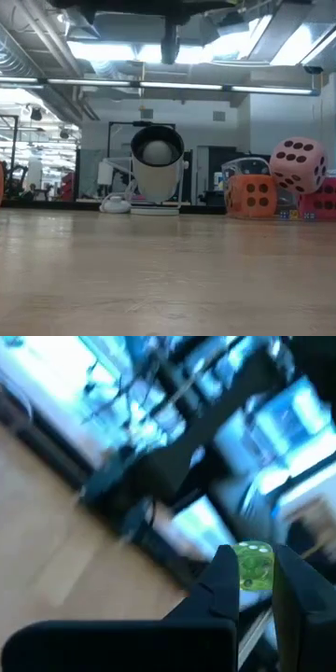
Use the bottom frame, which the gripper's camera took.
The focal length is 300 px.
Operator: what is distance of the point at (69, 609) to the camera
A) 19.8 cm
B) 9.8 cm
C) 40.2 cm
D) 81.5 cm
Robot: C)
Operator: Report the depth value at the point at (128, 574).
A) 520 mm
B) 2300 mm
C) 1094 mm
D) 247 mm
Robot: A)
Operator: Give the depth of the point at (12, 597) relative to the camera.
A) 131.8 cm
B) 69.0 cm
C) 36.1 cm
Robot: C)
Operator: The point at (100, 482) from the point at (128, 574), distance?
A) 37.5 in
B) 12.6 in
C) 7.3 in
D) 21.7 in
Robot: C)
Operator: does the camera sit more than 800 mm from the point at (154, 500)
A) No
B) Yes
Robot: A)
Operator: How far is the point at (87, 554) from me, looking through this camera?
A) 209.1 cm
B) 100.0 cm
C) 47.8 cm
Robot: C)
